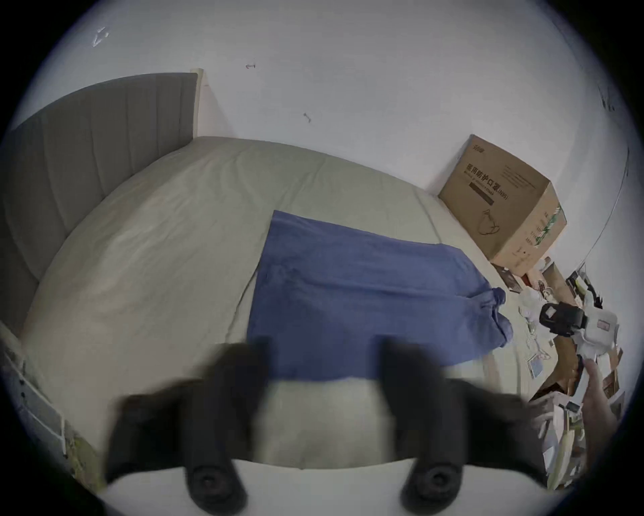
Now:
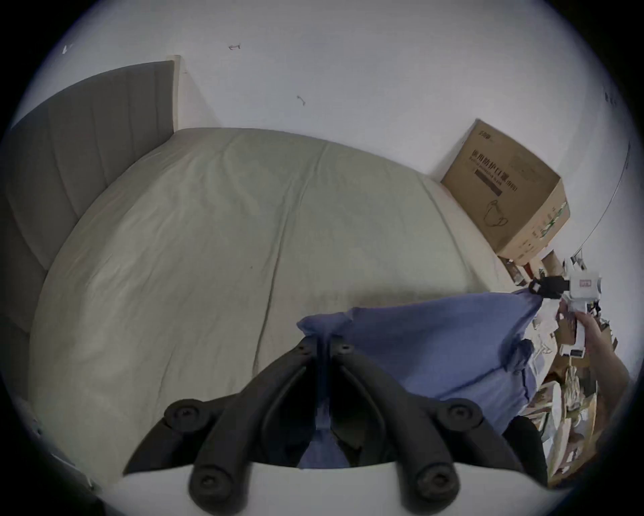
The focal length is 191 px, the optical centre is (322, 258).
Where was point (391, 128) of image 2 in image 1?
[389, 144]
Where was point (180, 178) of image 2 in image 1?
[198, 174]
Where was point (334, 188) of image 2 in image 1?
[329, 192]
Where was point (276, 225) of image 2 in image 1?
[274, 213]
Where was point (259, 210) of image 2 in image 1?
[261, 202]
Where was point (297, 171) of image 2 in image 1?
[298, 177]
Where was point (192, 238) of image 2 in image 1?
[205, 216]
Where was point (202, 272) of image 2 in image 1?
[210, 239]
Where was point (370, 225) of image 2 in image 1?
[356, 221]
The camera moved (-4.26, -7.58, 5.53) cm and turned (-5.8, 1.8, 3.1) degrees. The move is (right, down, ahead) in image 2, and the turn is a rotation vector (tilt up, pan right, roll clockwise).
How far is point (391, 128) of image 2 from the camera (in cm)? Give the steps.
Match in image 1: (389, 144)
Lens distortion: too large to triangulate
Estimated depth ≈ 77.5 cm
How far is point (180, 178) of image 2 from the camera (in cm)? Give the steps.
Match in image 1: (198, 174)
Lens distortion: too large to triangulate
Estimated depth ≈ 36.7 cm
